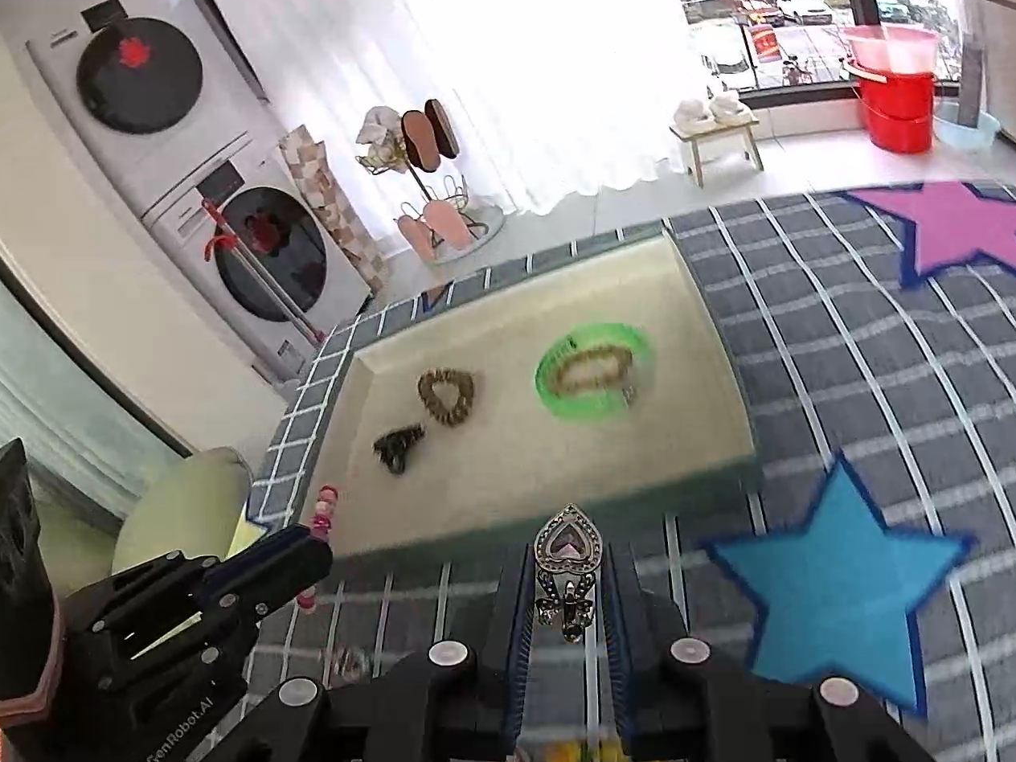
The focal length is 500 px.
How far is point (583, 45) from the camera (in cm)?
126.5
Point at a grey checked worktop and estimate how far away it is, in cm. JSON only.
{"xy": [940, 409], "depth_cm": 20.8}
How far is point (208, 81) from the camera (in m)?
1.012
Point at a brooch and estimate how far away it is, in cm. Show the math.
Pixel: (570, 570)
Endpoints: (568, 506), (568, 642)
Span in the image = 642 - 506 = 136 px
Physical span ~ 3.7 cm
Depth = focal length * physical span / span in the image = 500 * 3.7 / 136 = 13.6 cm
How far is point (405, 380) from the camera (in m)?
0.395
